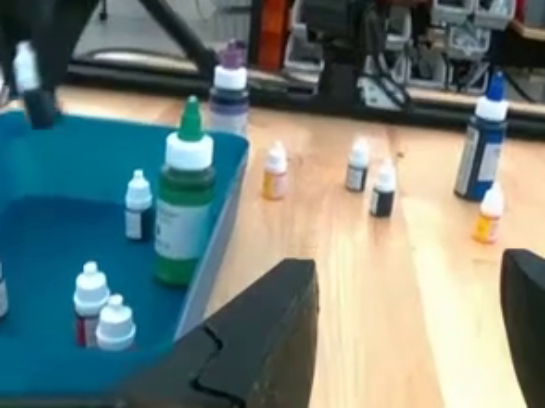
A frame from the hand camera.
Would a gripper entering from the left border of the photo reach the tray at (23,184) sooner than one entering from the right border?

yes

Should someone behind the camera, looking the same way, grab the taller green bottle at (188,173) with their left or right hand to avoid reaching across their body?

left

Would tapping the tray at (23,184) from the left move it closer to the middle of the image?

yes

